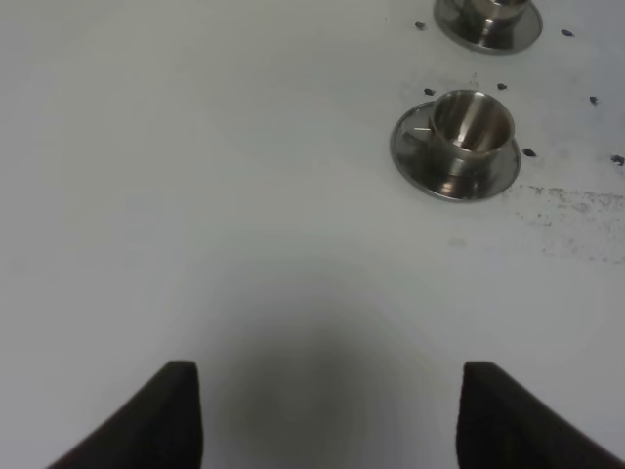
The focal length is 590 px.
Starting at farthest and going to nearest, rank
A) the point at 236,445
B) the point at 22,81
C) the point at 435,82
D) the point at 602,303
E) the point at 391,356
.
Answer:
1. the point at 435,82
2. the point at 22,81
3. the point at 602,303
4. the point at 391,356
5. the point at 236,445

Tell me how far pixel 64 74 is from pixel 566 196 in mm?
390

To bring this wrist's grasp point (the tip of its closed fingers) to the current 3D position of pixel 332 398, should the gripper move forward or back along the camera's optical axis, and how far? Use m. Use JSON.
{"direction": "forward", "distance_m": 0.223}

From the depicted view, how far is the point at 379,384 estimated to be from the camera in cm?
35.4

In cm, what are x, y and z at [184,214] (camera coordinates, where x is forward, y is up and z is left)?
(40.3, 1.6, 9.1)

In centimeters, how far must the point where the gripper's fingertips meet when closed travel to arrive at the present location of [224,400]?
23.2

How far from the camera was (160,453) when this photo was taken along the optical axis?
95 mm

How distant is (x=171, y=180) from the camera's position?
1.366 ft

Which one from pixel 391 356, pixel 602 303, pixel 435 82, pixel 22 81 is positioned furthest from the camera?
pixel 435 82

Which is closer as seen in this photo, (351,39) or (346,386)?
(346,386)

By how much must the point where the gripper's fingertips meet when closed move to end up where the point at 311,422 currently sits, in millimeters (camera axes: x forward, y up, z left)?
(214, -75, 7)

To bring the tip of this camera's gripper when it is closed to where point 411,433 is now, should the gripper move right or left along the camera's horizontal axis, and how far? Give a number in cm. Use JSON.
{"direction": "right", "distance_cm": 5.0}

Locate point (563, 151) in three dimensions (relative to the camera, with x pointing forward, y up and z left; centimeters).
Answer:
(46.7, 6.7, -19.2)

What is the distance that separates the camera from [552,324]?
386mm

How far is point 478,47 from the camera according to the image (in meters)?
0.52

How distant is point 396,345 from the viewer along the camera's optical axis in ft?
1.21

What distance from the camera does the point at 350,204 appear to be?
1.379ft

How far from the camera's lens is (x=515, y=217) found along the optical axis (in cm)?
42.9

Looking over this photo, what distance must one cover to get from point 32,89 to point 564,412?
0.43 m

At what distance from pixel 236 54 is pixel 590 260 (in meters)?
0.31

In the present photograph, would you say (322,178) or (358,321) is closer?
(358,321)

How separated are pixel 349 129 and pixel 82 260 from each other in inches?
8.43

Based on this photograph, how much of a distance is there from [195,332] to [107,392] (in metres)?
0.06

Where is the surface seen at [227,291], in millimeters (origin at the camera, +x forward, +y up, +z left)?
(376, -34, 58)

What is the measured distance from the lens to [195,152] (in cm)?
43.1

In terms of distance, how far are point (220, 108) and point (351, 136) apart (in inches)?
4.03

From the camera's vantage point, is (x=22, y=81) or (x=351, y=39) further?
(x=351, y=39)
